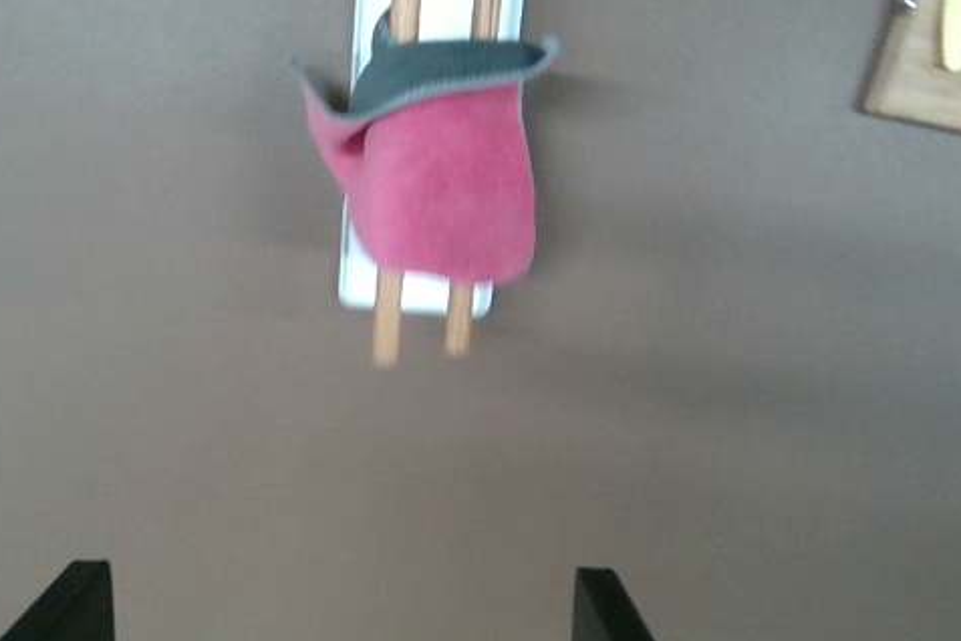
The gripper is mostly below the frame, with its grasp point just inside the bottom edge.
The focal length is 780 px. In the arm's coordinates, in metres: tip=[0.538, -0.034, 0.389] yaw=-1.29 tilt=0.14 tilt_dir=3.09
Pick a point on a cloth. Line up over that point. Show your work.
Cloth: pixel (426, 146)
Where the gripper would land: (399, 314)
Error right in the picture ≈ 0.016 m
Error up in the picture ≈ 0.092 m
Picture right, in the arm's axes = (cos(yaw), sin(yaw)) = (cos(-1.29), sin(-1.29)) = (0.277, -0.961)
Picture up, in the arm's axes = (-sin(yaw), cos(yaw)) = (0.961, 0.277)
Move = error right × picture right + error up × picture up = 0.016 × (0.277, -0.961) + 0.092 × (0.961, 0.277) = (0.093, 0.010) m
Goal = tip + move = (0.538, -0.034) + (0.093, 0.010) = (0.631, -0.024) m
Distance to move = √(0.093² + 0.010²) = 0.094 m
Lined up before moving (within 0.02 m)? 0.094 ≥ 0.02, so no
